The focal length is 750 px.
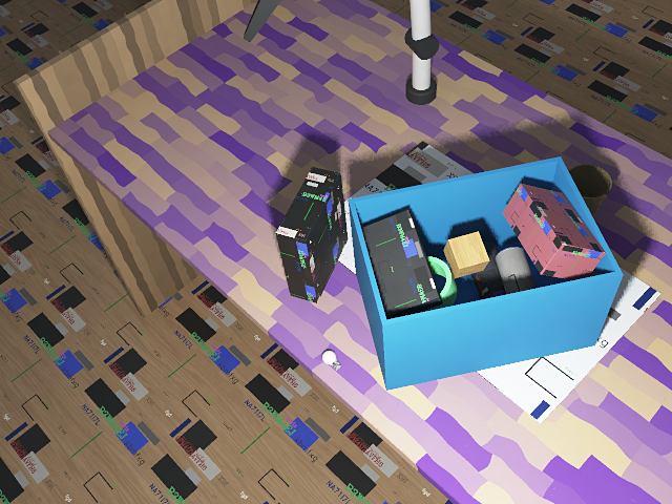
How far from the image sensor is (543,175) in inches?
52.05

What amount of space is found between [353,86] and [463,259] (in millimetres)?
705

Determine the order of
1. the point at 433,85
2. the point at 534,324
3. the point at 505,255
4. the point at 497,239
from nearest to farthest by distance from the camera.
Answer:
1. the point at 534,324
2. the point at 505,255
3. the point at 497,239
4. the point at 433,85

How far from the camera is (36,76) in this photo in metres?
1.679

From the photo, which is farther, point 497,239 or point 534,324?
point 497,239

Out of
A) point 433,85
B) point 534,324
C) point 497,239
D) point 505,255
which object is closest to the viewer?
point 534,324

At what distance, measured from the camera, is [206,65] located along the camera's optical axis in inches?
74.05

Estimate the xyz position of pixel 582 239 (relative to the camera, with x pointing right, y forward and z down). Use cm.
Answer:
(38.9, 117.7, -1.9)

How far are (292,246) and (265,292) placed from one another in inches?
7.50

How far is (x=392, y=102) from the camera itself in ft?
5.725

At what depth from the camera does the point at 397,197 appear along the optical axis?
129.2 cm

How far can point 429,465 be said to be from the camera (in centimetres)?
121.9

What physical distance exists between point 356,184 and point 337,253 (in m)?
0.206

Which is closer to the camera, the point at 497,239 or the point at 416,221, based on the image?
the point at 416,221

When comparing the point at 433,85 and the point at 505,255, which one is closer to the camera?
the point at 505,255

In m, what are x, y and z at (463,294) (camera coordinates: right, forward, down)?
(0.241, 1.405, 0.080)

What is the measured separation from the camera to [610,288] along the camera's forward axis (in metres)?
1.172

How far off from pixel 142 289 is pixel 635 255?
151.0cm

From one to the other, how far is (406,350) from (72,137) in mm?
1020

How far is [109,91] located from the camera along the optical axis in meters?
1.847

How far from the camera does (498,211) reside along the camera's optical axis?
4.523 ft

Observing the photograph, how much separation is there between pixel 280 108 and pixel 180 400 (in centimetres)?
99.0

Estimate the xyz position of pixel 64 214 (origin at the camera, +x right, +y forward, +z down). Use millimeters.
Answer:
(-1001, 2747, -137)
